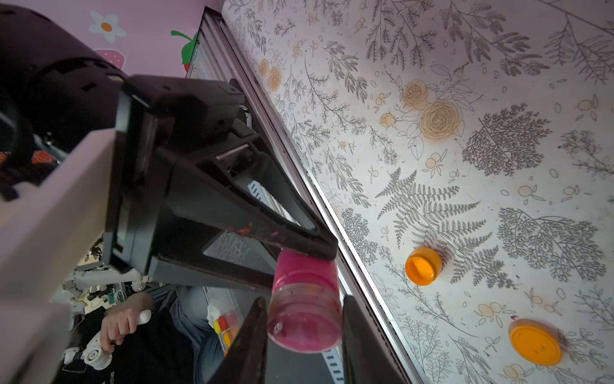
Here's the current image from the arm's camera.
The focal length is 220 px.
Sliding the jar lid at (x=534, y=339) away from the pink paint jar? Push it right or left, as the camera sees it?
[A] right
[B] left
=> A
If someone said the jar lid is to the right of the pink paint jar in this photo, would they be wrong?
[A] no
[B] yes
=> A
